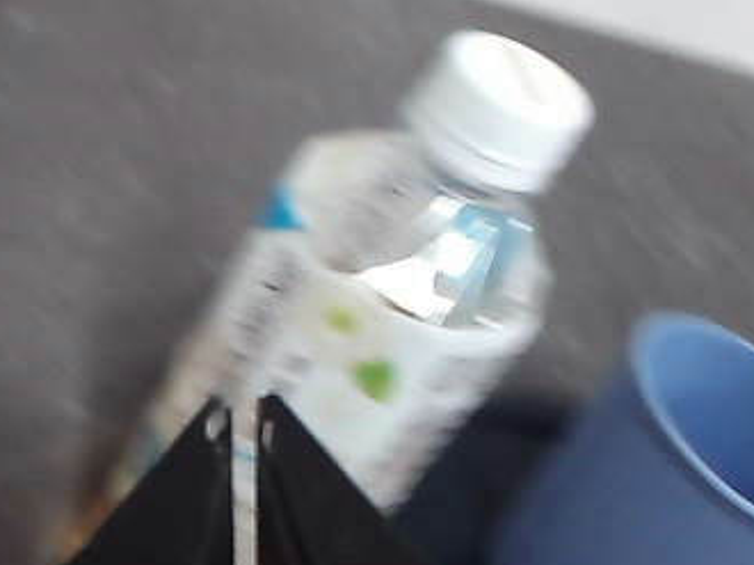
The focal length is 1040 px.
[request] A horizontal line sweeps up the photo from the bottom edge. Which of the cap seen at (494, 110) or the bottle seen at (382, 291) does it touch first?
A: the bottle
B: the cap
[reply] A: the bottle
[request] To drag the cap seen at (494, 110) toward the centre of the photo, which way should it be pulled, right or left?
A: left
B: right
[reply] A: left
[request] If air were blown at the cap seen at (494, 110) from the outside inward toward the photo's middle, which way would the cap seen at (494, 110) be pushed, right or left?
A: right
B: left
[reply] B: left
